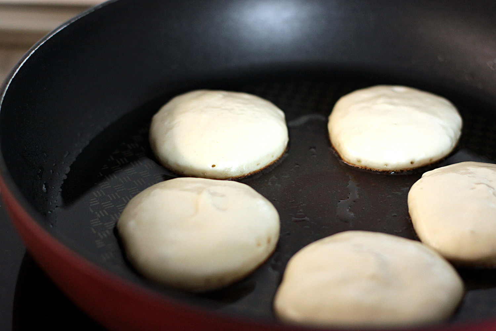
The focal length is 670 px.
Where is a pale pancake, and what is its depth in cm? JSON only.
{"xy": [199, 232], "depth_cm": 30.6}
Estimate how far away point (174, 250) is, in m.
0.300
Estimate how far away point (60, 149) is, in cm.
36.1
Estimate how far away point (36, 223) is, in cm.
25.4
